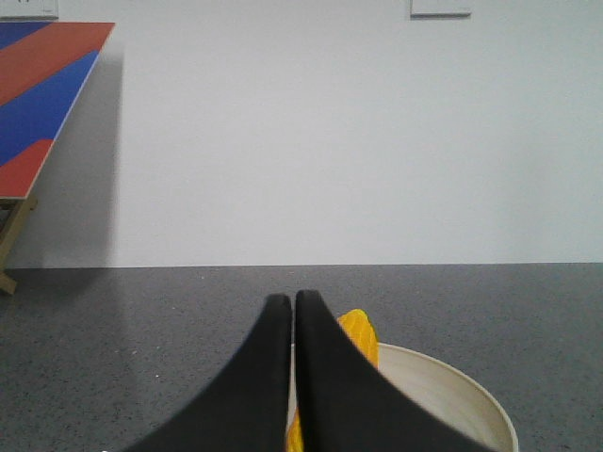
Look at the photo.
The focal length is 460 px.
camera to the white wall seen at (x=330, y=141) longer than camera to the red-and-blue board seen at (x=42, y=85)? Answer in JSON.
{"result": true}
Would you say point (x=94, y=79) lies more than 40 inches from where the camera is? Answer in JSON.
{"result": false}
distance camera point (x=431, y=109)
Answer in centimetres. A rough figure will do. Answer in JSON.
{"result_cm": 68}
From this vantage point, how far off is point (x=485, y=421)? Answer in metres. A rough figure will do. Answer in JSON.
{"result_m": 0.32}
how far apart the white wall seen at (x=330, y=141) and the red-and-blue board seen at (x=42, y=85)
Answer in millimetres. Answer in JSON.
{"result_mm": 384}
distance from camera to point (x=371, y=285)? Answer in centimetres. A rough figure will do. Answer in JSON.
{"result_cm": 61}
